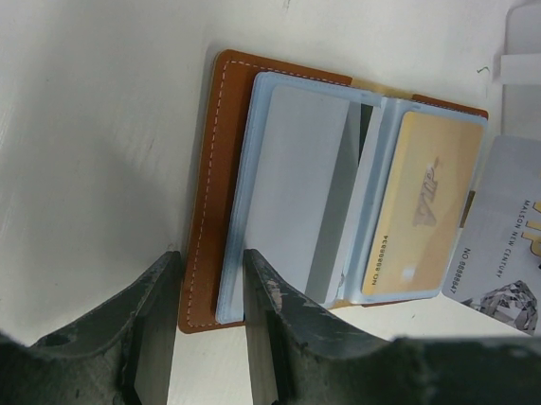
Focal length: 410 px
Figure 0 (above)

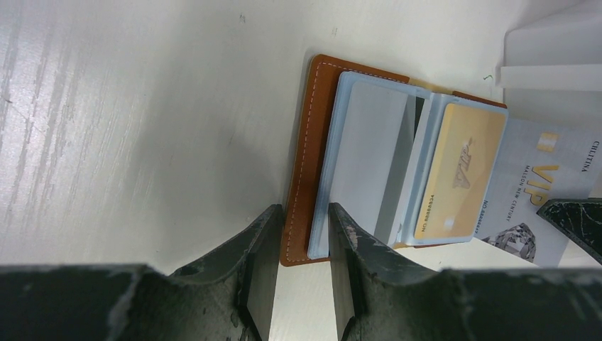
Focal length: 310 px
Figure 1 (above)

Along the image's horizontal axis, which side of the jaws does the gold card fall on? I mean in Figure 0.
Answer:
right
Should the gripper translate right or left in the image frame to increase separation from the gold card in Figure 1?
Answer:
left
